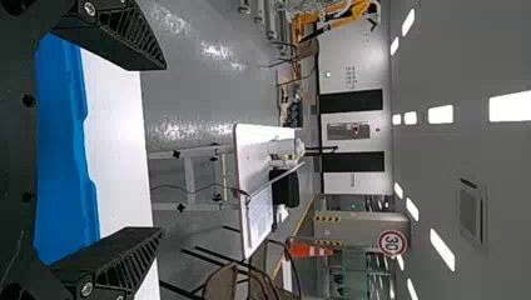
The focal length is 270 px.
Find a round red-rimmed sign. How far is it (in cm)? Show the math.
Location: (391, 240)
Opposite edges: (378, 243), (406, 243)
Span in the image = 406 - 378 = 28 px
Real span: about 44.3 cm
Depth = focal length * real span / span in the image = 270 * 44.3 / 28 = 427.2 cm
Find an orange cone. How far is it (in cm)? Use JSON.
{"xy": [301, 250], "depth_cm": 474.1}
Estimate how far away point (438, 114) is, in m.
4.77
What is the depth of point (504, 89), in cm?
283.4
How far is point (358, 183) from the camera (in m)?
9.08
